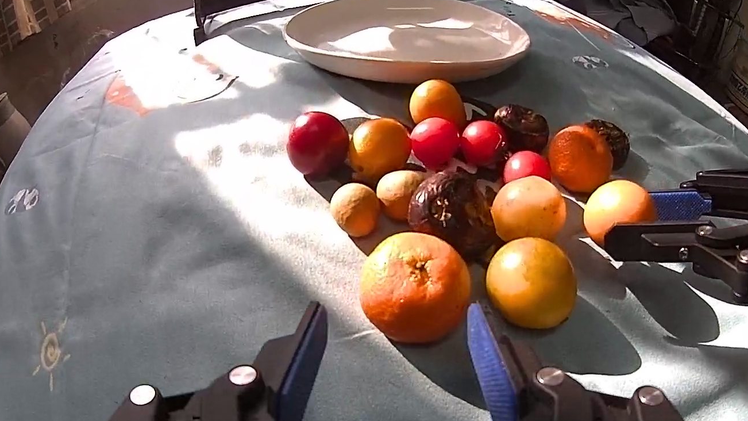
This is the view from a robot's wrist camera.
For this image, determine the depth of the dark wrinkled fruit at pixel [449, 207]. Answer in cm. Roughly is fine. 16 centimeters.
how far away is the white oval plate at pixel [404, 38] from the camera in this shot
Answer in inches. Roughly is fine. 14 inches.
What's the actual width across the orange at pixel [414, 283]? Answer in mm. 43 millimeters.
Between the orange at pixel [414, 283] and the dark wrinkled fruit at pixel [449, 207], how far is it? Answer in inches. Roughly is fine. 2 inches.
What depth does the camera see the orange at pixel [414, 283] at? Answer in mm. 127 millimeters.
